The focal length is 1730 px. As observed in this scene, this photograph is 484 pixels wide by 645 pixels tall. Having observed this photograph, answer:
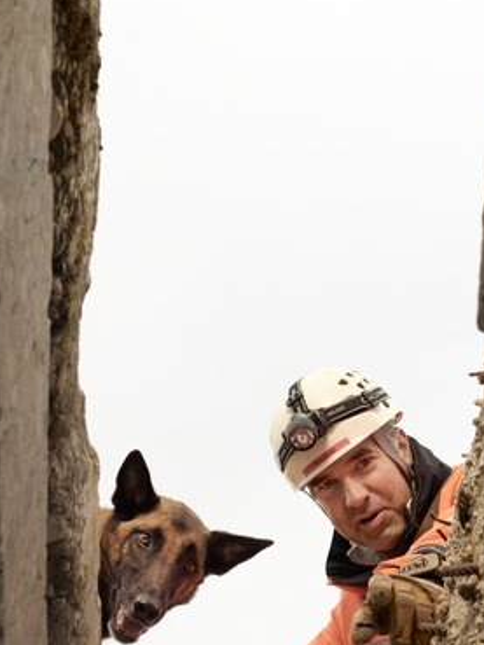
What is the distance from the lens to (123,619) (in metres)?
4.66

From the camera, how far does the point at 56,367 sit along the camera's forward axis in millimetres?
2291

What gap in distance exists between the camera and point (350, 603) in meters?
4.18

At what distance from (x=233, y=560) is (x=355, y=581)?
2.83 feet

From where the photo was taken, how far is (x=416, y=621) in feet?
9.81

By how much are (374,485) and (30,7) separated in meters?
2.41

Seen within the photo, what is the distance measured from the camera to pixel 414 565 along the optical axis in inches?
125

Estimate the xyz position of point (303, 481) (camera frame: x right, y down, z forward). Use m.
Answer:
(0.15, 0.39, 4.23)

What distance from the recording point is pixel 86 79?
7.36ft

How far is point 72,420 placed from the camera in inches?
91.8

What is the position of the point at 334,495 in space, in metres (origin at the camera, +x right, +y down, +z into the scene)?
(0.22, 0.42, 4.18)

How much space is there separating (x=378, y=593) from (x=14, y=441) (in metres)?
1.19

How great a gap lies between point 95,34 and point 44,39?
8.9 inches

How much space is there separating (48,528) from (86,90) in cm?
58

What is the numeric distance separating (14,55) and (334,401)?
7.90 ft

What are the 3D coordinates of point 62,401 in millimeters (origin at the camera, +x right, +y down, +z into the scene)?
(-239, 105, 2305)

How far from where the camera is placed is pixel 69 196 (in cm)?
224

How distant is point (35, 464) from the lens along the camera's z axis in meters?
2.16
